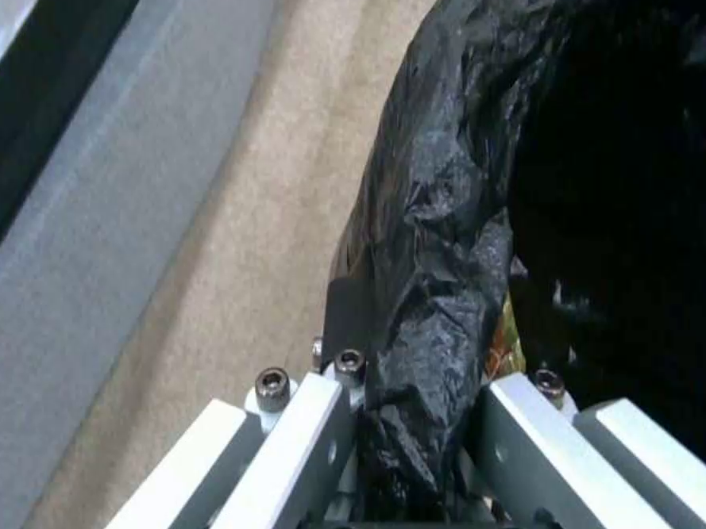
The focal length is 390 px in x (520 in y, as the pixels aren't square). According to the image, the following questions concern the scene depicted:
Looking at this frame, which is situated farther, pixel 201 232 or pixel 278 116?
pixel 278 116

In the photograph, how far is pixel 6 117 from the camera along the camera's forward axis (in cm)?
26.1

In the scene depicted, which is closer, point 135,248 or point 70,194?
point 70,194

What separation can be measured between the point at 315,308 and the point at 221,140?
218 millimetres

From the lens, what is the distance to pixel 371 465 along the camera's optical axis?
0.291 ft

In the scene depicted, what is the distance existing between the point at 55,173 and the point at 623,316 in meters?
0.411

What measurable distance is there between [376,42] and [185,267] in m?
0.382

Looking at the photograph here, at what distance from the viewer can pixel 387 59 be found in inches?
23.46

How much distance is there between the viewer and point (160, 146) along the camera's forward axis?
1.354ft

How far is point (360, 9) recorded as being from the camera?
2.083ft

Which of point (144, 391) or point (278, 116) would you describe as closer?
point (144, 391)

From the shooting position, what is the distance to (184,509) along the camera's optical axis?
6.8 centimetres

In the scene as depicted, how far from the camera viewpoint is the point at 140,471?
412 millimetres

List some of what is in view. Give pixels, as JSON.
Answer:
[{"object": "bag", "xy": [442, 213]}]

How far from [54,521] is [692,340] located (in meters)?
0.547

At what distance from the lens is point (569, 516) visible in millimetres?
68

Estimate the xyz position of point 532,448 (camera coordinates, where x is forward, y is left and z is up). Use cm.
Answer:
(7.6, -3.5, -2.7)

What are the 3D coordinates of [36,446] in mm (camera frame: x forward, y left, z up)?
(377, 312, -135)
